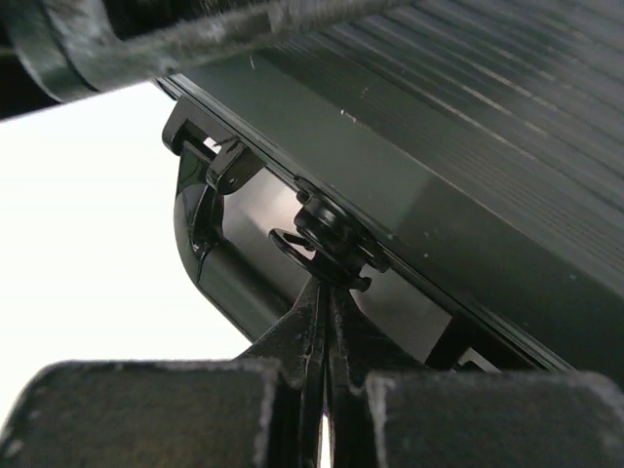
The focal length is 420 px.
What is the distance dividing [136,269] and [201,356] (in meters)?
0.053

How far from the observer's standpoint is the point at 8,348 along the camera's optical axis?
0.210 metres

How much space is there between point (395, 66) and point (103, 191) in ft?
0.601

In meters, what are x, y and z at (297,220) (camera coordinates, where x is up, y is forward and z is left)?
(0.004, 0.117, 0.004)

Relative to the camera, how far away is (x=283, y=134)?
94 millimetres

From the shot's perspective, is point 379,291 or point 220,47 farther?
point 379,291

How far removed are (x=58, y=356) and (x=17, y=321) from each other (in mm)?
33

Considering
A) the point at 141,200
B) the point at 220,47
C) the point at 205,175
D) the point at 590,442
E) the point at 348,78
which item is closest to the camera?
the point at 590,442

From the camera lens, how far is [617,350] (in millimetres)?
64

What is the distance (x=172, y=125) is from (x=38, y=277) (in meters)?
0.122

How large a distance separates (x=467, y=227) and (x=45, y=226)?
0.730ft

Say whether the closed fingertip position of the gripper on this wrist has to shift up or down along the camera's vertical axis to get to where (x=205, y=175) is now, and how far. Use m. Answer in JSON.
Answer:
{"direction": "up", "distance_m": 0.038}

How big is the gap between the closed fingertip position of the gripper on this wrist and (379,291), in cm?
2.7

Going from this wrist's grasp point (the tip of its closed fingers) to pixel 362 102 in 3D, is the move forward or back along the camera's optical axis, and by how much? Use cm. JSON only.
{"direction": "back", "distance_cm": 6.8}

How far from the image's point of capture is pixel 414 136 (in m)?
0.077

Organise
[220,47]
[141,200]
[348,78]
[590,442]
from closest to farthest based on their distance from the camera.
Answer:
[590,442] < [220,47] < [348,78] < [141,200]

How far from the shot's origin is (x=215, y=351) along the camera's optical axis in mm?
181

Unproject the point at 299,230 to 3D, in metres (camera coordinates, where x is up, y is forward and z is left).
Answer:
(0.001, 0.118, 0.003)

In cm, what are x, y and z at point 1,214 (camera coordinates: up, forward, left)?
(1.1, 23.2, 16.7)

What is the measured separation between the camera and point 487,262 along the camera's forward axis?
0.074 metres

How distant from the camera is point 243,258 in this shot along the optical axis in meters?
0.168

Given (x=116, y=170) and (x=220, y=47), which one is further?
(x=116, y=170)

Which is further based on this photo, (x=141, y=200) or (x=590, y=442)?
(x=141, y=200)

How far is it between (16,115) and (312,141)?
5.3cm

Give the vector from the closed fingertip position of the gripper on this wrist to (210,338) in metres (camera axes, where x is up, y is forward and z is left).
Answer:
(-0.028, 0.034, 0.049)

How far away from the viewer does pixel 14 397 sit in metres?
0.203

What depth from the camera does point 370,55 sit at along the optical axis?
3.28 inches
